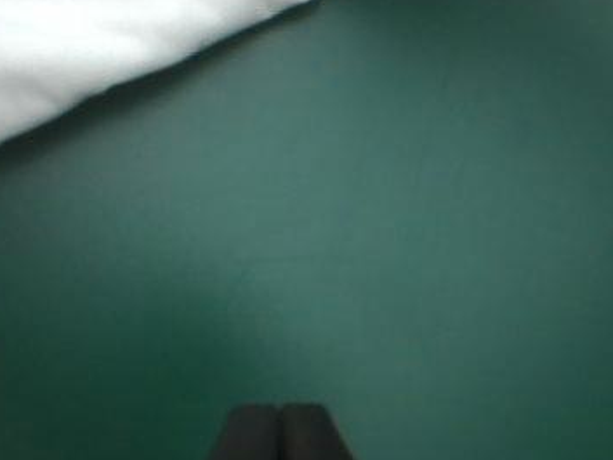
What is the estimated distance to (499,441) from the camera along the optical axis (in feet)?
1.079

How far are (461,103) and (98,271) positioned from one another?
0.502 feet

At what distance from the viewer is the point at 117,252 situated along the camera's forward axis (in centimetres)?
31.6

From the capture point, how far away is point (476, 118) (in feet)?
1.106

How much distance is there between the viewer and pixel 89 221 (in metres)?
0.315

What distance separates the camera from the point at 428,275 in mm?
330

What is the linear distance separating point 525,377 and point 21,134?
21.1 cm

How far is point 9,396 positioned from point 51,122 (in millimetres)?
102

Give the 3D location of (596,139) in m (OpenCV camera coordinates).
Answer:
(0.113, -0.035, 0.343)

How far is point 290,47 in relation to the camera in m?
0.329

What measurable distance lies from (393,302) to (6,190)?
0.493 feet

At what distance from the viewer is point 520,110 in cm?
34.0

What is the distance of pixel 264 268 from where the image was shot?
322mm

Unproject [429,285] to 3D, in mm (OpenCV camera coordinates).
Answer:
(47, 21, 330)

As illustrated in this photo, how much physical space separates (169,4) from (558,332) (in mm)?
191

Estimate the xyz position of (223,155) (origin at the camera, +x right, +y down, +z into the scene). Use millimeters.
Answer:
(-31, -28, 323)

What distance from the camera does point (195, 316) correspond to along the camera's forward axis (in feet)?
1.043

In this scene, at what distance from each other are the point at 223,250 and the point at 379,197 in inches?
2.49
